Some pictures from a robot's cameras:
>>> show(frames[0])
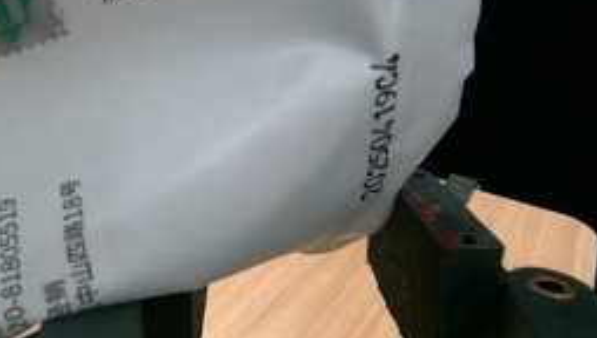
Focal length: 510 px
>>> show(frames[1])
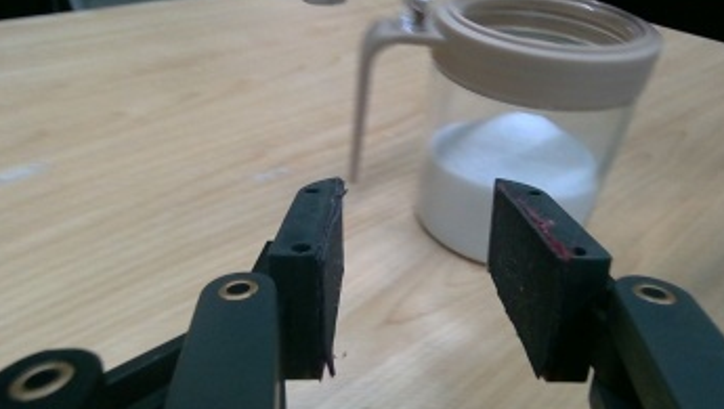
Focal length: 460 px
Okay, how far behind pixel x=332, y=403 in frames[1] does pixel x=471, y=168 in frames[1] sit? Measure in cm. Pixel x=471, y=168 in frames[1] is farther by 2.7 centimeters.
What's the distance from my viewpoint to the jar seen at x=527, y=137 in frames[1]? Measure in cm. Looks like 15.5 centimeters.
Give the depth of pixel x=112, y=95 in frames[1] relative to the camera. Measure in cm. Roughly 30.5 centimeters.
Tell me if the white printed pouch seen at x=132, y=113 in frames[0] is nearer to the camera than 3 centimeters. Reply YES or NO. NO
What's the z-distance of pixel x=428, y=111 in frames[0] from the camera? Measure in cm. Its depth is about 7.2 centimeters.
